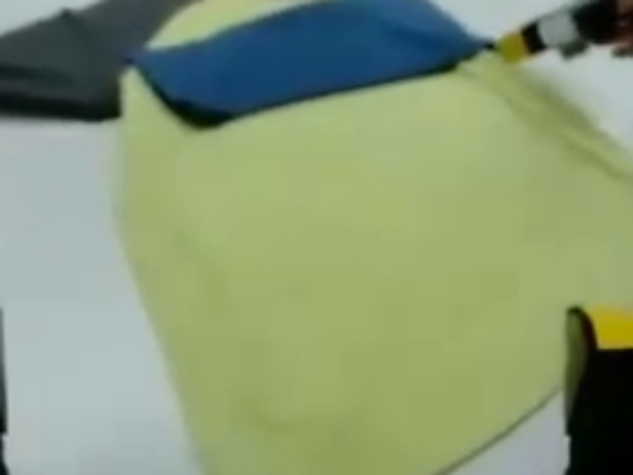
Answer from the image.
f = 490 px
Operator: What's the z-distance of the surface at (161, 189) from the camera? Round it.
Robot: 23 cm
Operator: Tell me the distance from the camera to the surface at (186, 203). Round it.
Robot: 23 cm
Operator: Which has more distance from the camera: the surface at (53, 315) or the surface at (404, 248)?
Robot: the surface at (404, 248)
